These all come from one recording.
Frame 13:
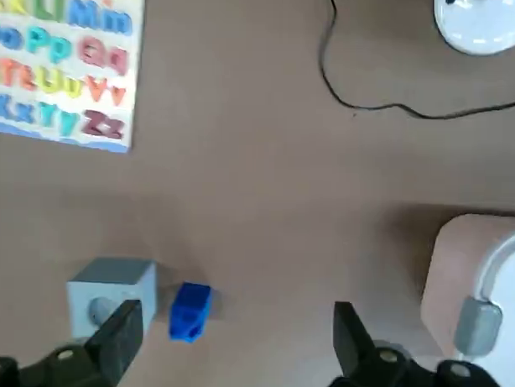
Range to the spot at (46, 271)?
It's 50.6 cm away.
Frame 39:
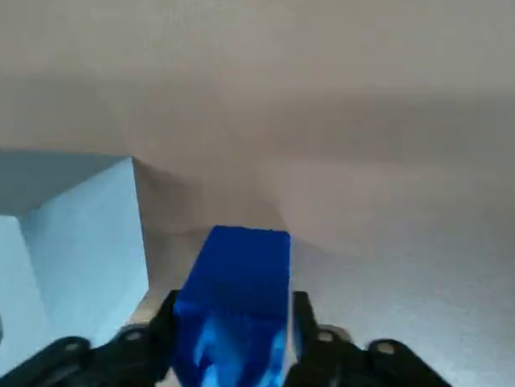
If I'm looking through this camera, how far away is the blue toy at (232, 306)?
Maybe 12.1 cm.
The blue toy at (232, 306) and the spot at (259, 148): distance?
My estimate is 8.3 cm.
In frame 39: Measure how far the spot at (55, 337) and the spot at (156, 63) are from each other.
Somewhere around 13.1 cm.
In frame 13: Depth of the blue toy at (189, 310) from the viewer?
The camera is 44.1 cm from the blue toy at (189, 310).
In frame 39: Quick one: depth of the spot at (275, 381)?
Looks like 12.1 cm.
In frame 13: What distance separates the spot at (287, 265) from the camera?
The camera is 50.1 cm from the spot at (287, 265).
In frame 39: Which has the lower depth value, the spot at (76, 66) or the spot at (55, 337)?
The spot at (55, 337) is closer to the camera.
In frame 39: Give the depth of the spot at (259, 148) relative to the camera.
Looks like 17.0 cm.
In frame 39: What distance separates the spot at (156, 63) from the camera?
16.2 cm from the camera.
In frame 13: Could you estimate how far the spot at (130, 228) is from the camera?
Estimated at 49.0 cm.
